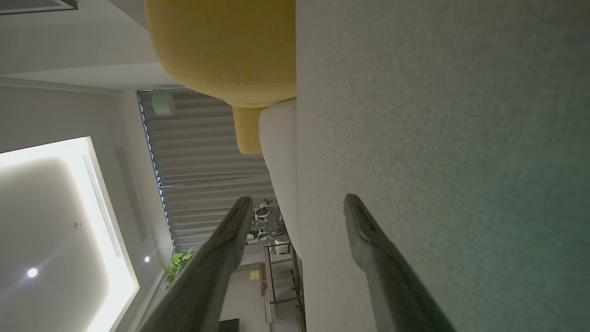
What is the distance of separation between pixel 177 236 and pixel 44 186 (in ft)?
7.222

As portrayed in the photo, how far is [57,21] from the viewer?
1353 millimetres

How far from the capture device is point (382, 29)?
0.135 m

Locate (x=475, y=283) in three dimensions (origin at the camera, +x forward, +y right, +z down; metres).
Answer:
(0.100, 0.082, 0.045)

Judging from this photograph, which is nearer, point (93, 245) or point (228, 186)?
point (93, 245)

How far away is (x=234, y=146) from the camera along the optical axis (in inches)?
149.64

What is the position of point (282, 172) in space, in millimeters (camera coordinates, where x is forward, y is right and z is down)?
(797, -46, -42)

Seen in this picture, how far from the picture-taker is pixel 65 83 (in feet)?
7.062

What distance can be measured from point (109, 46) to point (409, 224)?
2.183 metres

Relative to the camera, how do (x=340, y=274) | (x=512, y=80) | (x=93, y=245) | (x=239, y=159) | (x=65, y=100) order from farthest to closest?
(x=239, y=159) > (x=93, y=245) > (x=65, y=100) > (x=340, y=274) > (x=512, y=80)

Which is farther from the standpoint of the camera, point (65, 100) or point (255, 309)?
point (255, 309)

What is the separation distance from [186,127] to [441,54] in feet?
13.194

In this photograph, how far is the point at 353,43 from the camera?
0.551 ft

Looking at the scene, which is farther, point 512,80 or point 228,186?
point 228,186

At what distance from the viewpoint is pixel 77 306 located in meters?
2.412

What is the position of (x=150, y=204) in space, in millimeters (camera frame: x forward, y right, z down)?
(3802, -2443, 338)

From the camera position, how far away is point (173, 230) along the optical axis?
13.303 feet

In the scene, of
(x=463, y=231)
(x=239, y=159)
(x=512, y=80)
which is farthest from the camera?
(x=239, y=159)

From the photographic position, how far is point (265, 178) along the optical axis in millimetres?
3971

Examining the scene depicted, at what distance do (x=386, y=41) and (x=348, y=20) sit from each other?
57mm

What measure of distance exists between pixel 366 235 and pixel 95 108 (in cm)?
384.0

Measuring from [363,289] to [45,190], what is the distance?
3.224 metres

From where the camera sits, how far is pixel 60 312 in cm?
217.3
